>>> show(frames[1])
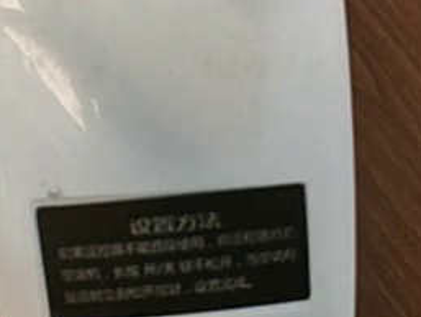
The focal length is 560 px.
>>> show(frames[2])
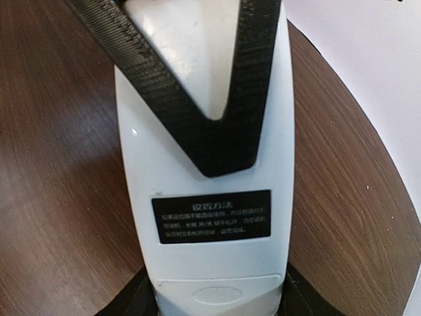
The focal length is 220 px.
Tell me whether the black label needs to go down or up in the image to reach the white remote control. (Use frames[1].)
up
